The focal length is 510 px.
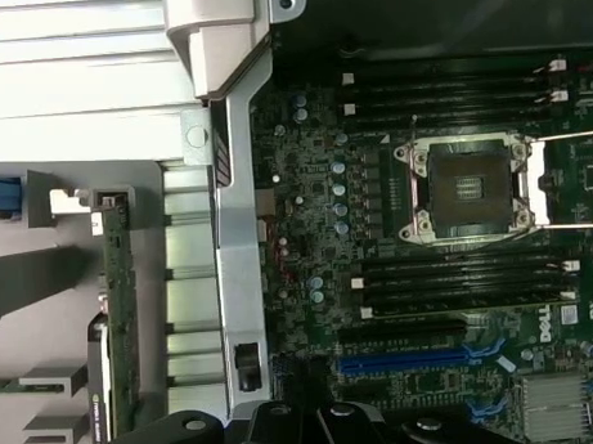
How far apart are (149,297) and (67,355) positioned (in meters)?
0.073

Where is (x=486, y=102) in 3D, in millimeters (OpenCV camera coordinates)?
(131, -83, 356)

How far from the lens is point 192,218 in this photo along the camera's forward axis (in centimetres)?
36.6

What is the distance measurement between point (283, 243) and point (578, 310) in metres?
0.217

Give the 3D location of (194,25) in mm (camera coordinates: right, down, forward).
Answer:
(-41, -79, 200)

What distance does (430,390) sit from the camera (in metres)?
0.362

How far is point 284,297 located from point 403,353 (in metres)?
0.094

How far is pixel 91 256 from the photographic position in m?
0.357

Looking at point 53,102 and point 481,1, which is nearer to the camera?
point 481,1

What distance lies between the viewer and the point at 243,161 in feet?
0.708

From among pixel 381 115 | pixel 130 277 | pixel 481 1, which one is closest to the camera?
pixel 481 1

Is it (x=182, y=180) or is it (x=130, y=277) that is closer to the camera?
(x=130, y=277)

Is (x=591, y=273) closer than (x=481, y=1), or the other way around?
(x=481, y=1)

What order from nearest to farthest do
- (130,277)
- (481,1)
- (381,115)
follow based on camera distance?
(481,1) → (130,277) → (381,115)

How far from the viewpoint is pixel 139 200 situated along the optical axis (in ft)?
1.167

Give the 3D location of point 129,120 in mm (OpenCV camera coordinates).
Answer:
(-121, -73, 360)

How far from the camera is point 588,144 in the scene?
36.4cm

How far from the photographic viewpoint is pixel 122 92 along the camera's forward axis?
0.360m

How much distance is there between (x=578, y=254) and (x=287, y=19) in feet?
0.920

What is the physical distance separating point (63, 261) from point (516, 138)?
1.065 ft

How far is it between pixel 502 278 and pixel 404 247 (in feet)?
0.237

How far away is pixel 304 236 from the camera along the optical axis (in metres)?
0.343

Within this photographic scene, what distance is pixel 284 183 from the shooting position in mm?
351
